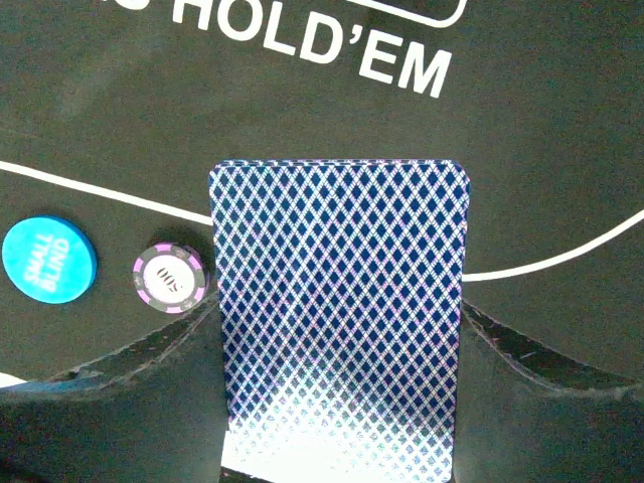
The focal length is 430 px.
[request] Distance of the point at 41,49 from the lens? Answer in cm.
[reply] It's 21.9 cm away.
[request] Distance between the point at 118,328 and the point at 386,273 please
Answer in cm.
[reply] approx 21.0 cm
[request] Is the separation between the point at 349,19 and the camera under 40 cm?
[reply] yes
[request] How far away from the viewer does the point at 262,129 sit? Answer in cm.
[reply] That's 22.4 cm.
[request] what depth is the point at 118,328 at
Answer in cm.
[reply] Its depth is about 26.0 cm.
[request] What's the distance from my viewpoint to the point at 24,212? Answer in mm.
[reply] It's about 243 mm away.
